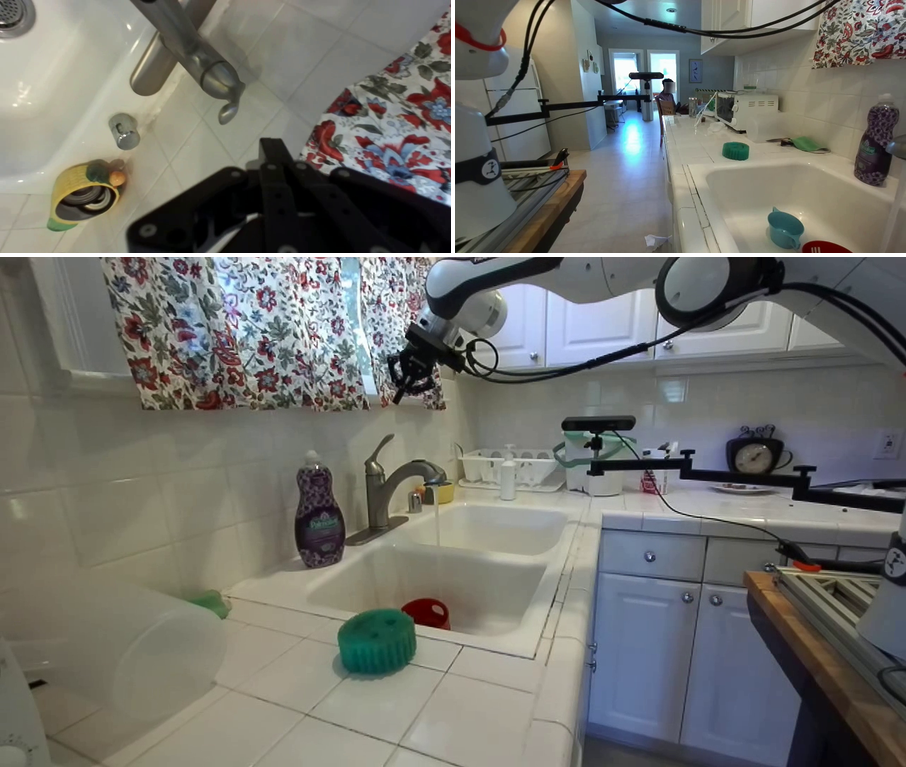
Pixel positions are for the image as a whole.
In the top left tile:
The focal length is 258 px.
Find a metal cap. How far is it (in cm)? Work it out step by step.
Location: (126, 134)
Endpoints: (113, 136), (137, 125)
Size in pixels = sqrt((137 - 113)^2 + (136 - 125)^2) = 26 px
Real size ≈ 4.6 cm
Distance = focal length * real size / size in pixels = 258 * 4.6 / 26 = 45.6 cm
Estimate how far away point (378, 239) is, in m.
0.07
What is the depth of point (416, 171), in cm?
16.8
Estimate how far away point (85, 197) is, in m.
0.54
